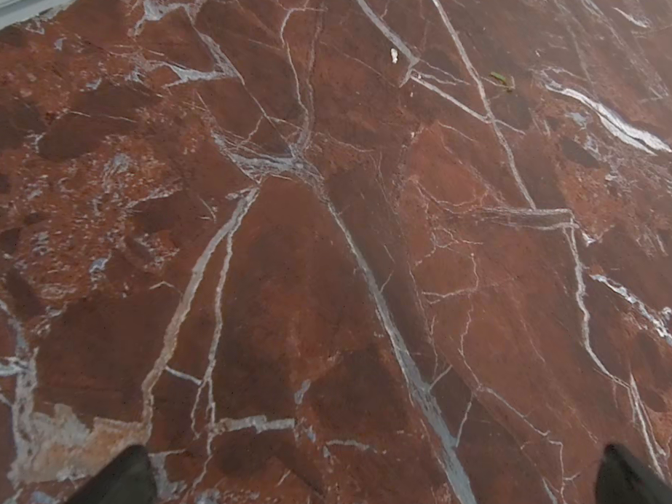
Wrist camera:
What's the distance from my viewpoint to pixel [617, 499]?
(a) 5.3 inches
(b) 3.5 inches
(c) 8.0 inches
(b)
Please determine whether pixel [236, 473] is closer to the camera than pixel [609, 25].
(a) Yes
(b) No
(a)
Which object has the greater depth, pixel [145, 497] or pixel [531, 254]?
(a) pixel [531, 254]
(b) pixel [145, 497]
(a)
